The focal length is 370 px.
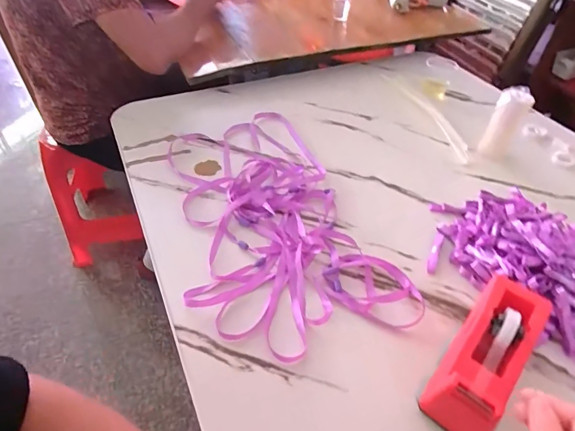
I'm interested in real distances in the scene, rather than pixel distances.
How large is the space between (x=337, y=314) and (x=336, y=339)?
3.0cm

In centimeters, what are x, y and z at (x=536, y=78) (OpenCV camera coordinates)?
(112.9, -62.1, 165.6)

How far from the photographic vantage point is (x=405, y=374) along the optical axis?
0.378 m

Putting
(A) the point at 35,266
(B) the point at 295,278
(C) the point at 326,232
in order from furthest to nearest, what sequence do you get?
(A) the point at 35,266, (C) the point at 326,232, (B) the point at 295,278

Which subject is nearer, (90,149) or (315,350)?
(315,350)

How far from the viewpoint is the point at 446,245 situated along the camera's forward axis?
50.5 centimetres

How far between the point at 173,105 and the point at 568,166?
735 millimetres

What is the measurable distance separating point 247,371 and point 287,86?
61.3cm

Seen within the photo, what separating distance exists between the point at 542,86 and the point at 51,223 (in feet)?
7.216

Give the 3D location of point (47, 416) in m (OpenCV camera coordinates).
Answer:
(-0.178, 0.149, 0.286)

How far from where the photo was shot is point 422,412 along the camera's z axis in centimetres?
35.5

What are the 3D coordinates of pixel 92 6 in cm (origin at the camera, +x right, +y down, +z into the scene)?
(-38.3, -41.0, 73.8)

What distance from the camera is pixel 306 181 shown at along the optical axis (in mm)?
563

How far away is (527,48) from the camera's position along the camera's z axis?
150.6 cm

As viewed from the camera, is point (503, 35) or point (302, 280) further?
point (503, 35)

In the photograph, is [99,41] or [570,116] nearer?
[99,41]

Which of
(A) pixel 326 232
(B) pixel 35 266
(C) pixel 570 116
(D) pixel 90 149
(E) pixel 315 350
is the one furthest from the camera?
(C) pixel 570 116

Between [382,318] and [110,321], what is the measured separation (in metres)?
1.004

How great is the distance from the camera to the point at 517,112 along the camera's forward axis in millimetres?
590

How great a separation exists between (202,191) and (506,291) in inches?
16.26

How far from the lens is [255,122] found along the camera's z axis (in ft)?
2.324

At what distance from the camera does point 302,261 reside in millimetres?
476

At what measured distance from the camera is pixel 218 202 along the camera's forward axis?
55.1 centimetres
